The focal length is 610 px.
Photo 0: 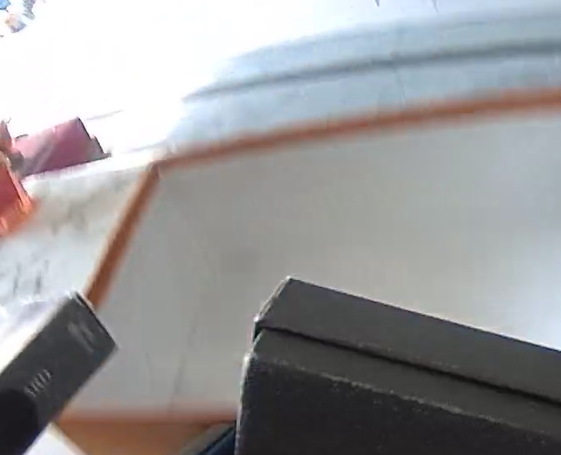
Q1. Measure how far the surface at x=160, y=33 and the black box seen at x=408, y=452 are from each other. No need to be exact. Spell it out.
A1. One hundred ninety-five centimetres

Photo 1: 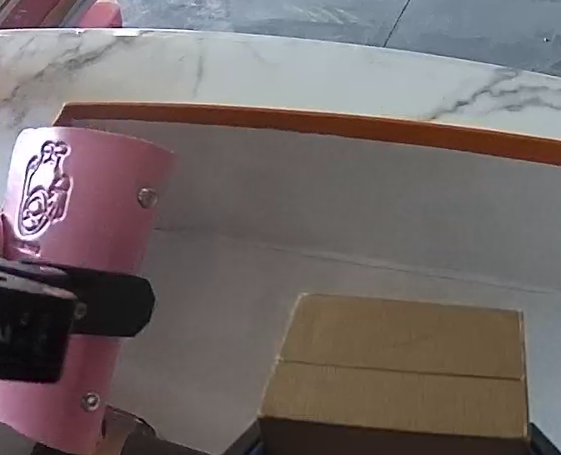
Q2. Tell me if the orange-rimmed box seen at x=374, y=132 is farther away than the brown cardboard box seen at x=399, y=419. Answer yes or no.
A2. Yes

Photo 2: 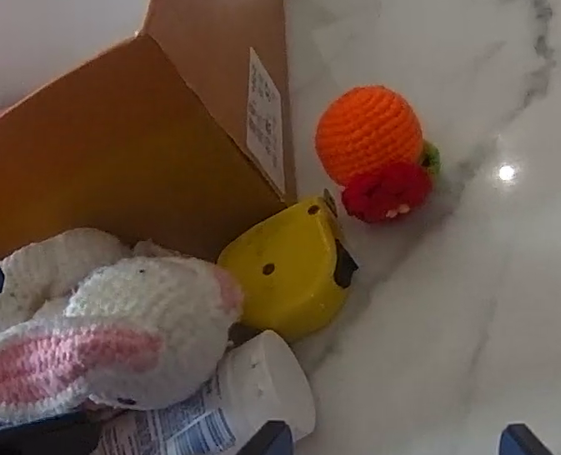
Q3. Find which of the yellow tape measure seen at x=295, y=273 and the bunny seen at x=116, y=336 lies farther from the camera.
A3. The yellow tape measure

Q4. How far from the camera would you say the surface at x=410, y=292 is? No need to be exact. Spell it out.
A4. Twenty-three centimetres

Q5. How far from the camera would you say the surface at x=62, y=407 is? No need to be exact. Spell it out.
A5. Nineteen centimetres

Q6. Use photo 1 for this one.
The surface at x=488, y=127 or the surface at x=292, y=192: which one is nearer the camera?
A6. The surface at x=292, y=192

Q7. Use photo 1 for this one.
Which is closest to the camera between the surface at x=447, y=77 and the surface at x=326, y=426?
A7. The surface at x=326, y=426

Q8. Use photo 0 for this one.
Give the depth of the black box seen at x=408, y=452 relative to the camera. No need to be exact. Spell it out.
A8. Ten centimetres

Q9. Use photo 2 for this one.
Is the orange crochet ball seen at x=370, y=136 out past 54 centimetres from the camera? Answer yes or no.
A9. No

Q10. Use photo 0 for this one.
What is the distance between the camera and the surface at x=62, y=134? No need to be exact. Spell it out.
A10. One hundred nineteen centimetres

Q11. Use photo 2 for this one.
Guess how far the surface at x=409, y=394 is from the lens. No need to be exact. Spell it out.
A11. Twenty-one centimetres

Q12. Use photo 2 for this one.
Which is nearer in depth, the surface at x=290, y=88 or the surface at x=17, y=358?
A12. The surface at x=17, y=358

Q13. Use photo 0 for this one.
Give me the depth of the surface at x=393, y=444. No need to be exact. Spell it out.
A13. Ten centimetres

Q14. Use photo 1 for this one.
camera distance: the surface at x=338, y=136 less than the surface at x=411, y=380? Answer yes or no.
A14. No

